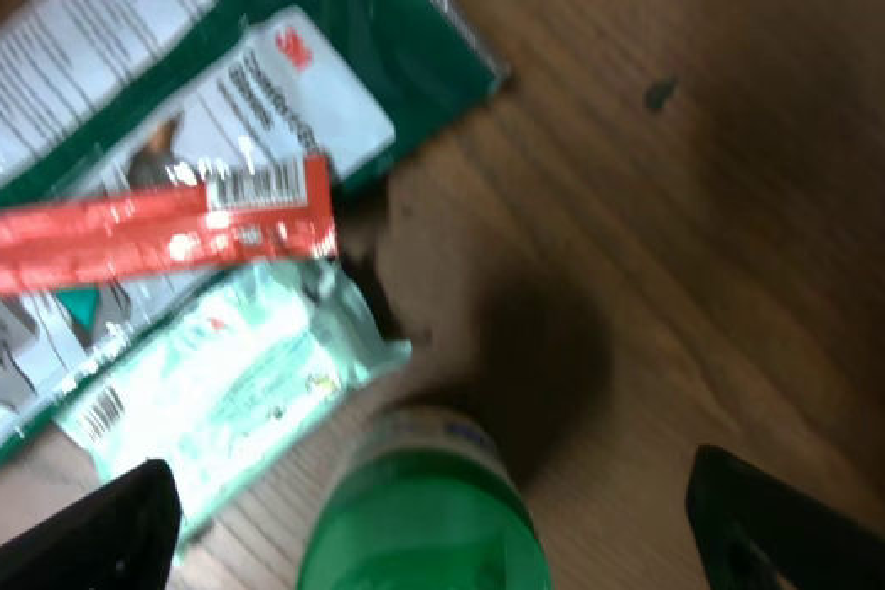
Depth aside, aligning with the green-lidded container near (423,540) needs a move of 0.0 in right and 1.5 in down.
The separation between the fingertips and the packet near (218,393) measures 4.8 in.
